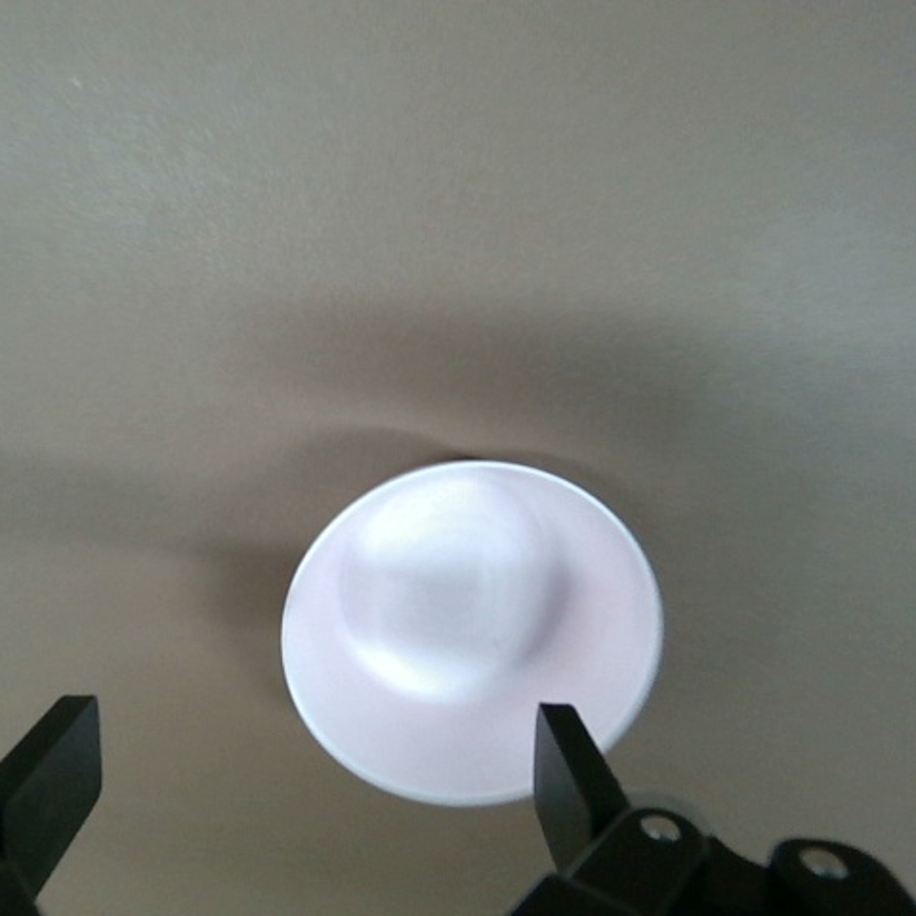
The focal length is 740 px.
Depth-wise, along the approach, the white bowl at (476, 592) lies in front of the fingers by 10.9 centimetres.
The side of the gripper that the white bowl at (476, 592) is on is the right.
